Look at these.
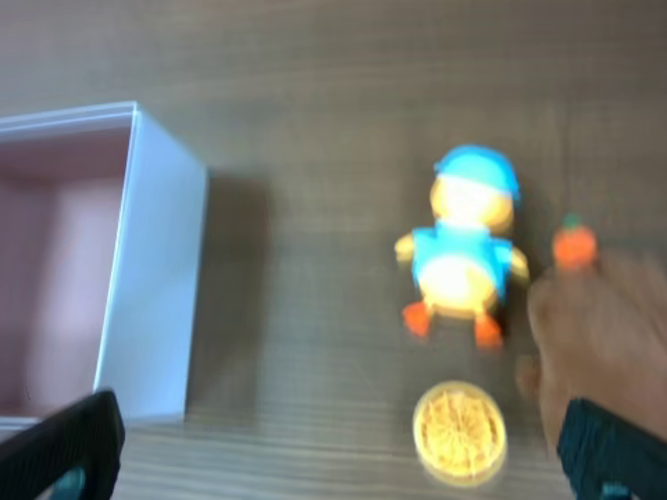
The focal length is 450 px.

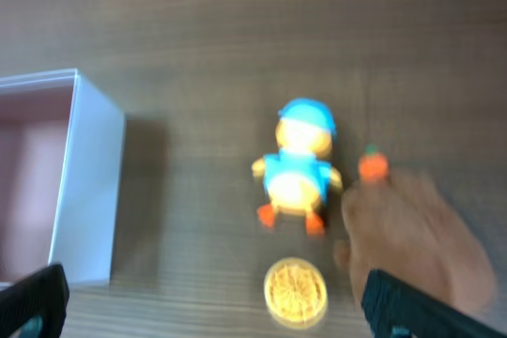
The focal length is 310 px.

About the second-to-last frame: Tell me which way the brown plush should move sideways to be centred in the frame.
left

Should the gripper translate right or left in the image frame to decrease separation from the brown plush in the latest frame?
right

